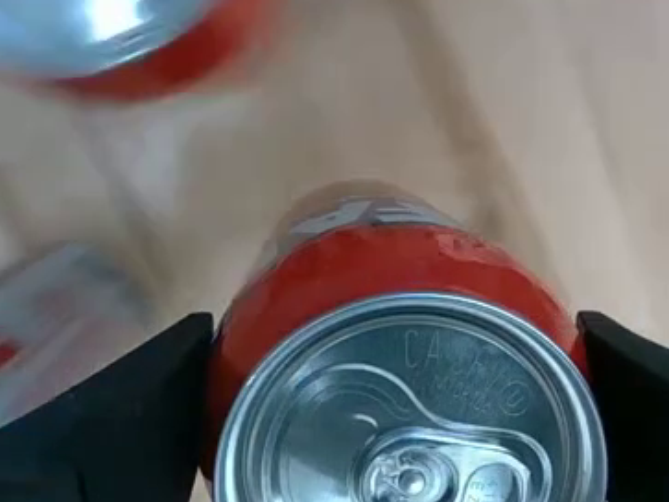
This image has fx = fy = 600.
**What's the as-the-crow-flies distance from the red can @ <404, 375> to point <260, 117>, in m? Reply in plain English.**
A string stretched from the red can @ <404, 375> to point <260, 117> would measure 0.164m.

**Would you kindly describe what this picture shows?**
A red can with a silver top sits between two black gripper fingers above a pale, blurry surface, with another red and silver can partly in view at the top left and a blurry whitish object with a bit of red at the left.

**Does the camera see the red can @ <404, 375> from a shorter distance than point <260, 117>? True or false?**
True.

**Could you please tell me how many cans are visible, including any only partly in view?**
There are two cans visible.

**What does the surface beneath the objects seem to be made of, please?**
The surface seems to be made of light-coloured wood.

